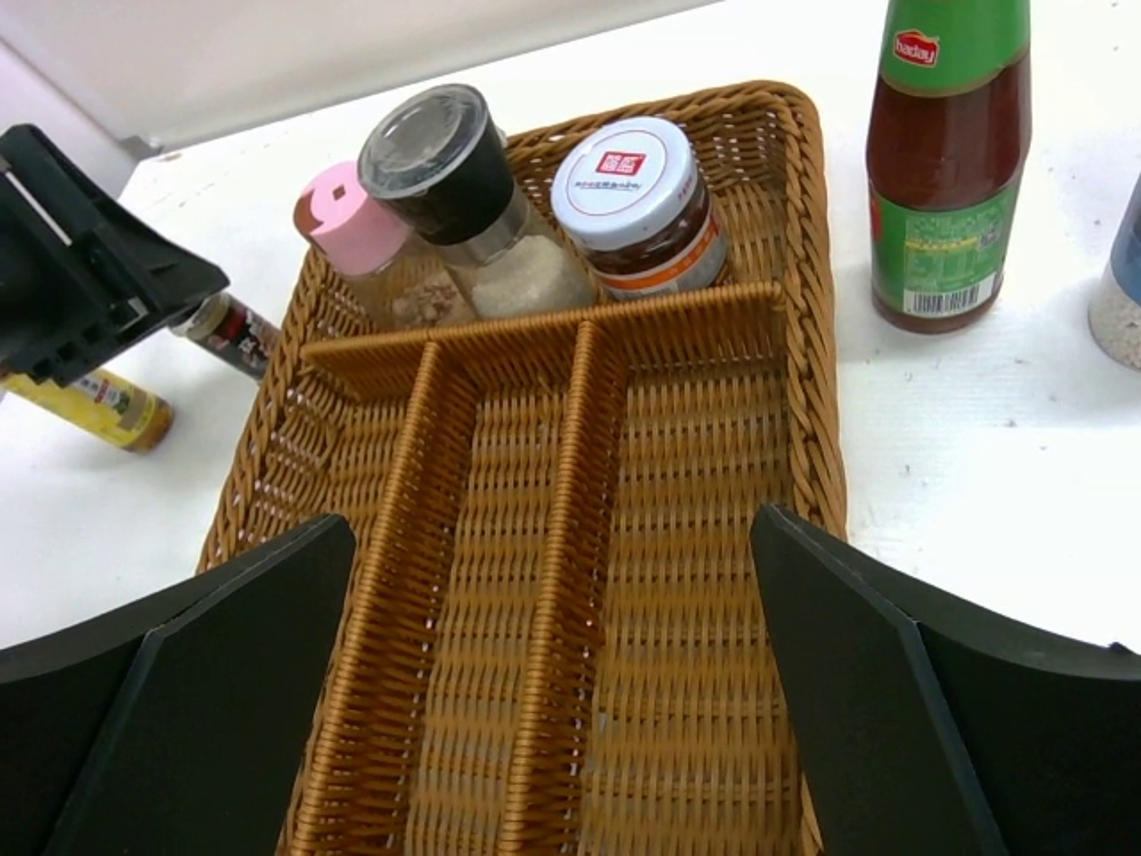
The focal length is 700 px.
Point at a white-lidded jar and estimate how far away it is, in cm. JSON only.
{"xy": [632, 200], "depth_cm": 27.6}
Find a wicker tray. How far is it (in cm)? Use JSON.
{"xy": [553, 682], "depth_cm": 25.8}
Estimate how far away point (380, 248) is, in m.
0.346
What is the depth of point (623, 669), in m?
0.291
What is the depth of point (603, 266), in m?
0.298
